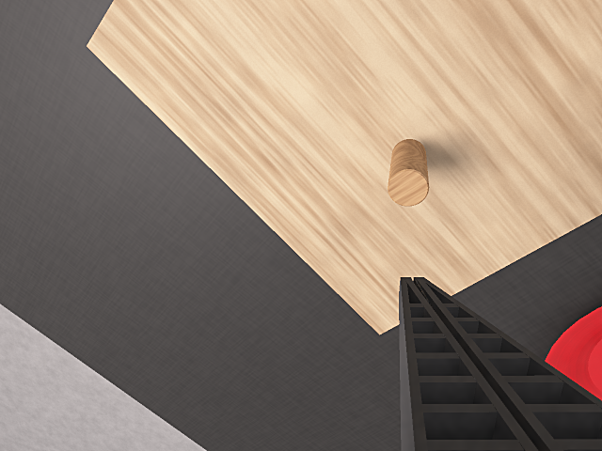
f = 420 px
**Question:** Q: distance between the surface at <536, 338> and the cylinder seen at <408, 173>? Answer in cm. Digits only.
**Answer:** 22.0

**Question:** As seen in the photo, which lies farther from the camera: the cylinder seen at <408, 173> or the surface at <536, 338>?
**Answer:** surface at <536, 338>

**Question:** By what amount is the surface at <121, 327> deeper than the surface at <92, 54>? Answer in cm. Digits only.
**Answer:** 14.8

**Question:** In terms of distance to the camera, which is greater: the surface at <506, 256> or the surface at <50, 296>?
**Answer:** surface at <50, 296>

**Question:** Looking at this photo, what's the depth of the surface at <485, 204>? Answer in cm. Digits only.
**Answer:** 32.0

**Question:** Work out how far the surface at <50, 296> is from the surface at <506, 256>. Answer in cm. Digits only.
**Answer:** 47.9

